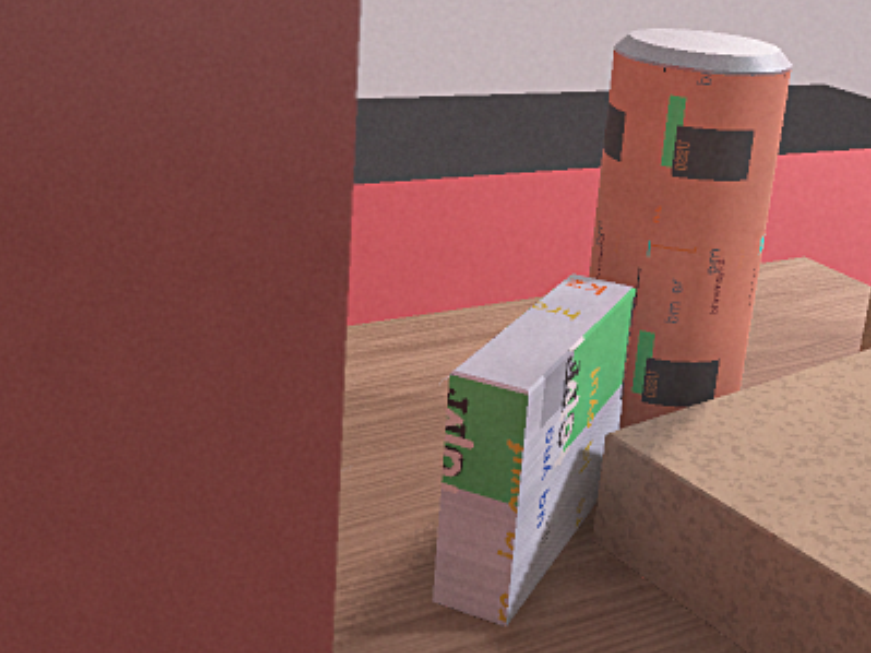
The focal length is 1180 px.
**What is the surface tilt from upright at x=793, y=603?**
About 0 deg

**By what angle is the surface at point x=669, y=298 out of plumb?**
About 0 deg

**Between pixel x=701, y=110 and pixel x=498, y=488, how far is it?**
About 122 mm

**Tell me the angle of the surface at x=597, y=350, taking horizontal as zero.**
About 90 deg

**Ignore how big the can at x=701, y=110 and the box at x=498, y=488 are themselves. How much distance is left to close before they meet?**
About 8 mm

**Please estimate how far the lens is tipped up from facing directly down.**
About 67 deg

